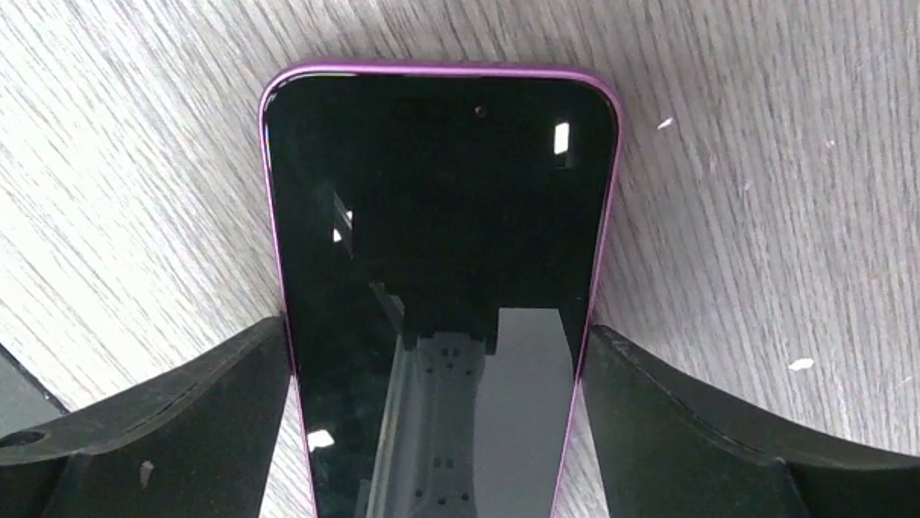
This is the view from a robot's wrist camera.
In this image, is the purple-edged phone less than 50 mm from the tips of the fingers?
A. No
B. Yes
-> B.
